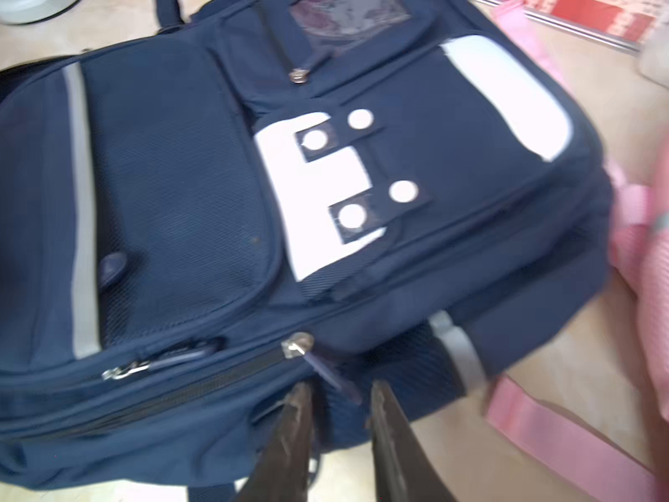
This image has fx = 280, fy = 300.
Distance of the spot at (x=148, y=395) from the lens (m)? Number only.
0.129

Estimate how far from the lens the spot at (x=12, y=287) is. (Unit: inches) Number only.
5.4

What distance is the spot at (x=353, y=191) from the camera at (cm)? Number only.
16.5

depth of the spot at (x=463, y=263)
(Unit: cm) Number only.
15.1

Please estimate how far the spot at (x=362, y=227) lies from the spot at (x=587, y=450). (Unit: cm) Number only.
16.5

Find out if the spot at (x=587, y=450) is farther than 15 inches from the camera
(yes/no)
no

